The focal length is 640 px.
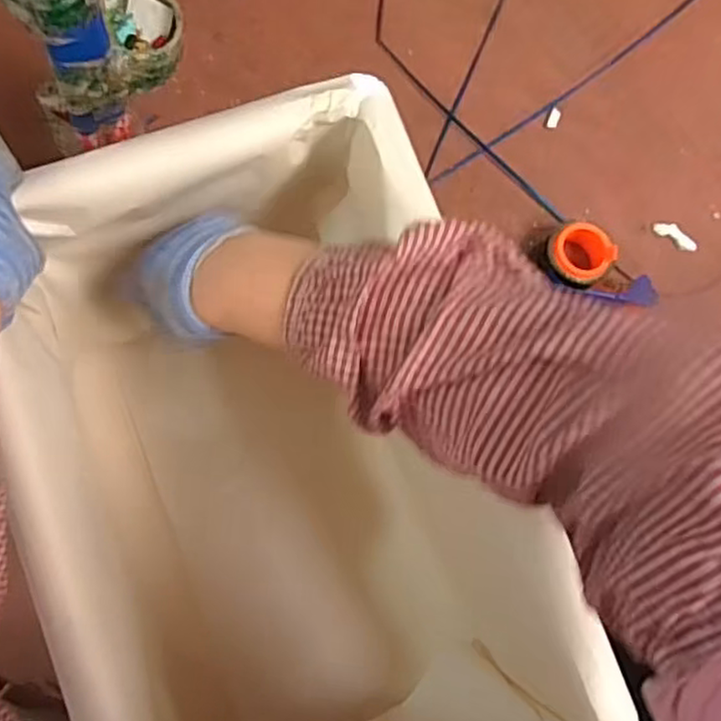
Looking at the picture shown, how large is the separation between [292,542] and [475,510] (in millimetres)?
146

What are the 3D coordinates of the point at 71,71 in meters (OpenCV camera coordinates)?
(-0.279, -0.272, 0.617)

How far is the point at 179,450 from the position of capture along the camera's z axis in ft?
1.694

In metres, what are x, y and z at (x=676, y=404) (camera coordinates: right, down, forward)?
(0.109, 0.018, 0.246)

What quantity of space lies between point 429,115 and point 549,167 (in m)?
0.203

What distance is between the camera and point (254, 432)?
0.533 metres

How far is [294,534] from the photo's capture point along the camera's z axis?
51.2cm

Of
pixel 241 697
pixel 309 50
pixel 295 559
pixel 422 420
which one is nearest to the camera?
pixel 422 420

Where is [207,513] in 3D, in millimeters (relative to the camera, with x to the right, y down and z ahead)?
(-128, 128, 508)

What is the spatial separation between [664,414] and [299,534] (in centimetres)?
33.3

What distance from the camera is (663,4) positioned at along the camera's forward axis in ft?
3.983

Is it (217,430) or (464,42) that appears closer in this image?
(217,430)

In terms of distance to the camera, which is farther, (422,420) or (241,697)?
(241,697)

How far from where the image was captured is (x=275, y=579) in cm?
49.8

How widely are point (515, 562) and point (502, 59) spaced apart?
876 millimetres

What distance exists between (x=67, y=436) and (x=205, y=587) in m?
0.184

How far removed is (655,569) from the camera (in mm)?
233

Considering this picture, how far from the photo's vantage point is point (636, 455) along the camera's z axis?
249 mm

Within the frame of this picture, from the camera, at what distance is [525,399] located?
0.929ft

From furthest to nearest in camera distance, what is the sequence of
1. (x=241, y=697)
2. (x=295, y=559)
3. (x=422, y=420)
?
(x=295, y=559) > (x=241, y=697) > (x=422, y=420)

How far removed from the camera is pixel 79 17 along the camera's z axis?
56.1 centimetres

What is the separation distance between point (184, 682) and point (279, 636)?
0.080 metres

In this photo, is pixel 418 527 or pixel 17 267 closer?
pixel 17 267
